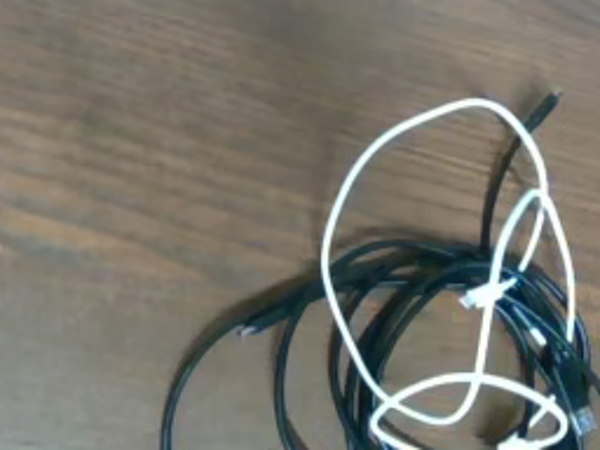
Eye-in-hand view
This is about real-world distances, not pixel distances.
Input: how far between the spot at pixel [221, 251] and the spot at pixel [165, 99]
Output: 0.082 meters
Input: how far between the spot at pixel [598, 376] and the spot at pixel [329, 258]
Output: 0.169 meters
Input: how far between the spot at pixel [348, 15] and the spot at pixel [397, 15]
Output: 0.030 meters
